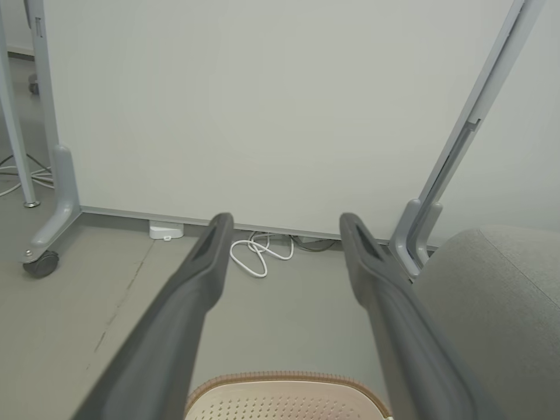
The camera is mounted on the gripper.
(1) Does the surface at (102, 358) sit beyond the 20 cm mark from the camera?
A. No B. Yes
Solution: B
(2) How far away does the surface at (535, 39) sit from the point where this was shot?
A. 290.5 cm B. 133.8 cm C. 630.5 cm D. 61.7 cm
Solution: D
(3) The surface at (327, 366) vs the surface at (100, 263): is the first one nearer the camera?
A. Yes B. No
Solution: A
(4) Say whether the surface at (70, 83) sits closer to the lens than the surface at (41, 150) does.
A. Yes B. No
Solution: A
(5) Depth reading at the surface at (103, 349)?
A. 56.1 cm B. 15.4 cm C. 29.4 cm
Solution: A
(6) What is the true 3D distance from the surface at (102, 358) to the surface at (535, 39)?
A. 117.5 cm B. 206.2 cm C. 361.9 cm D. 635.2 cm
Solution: A
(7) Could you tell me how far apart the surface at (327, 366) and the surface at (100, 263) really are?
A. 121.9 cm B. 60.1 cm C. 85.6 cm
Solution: B
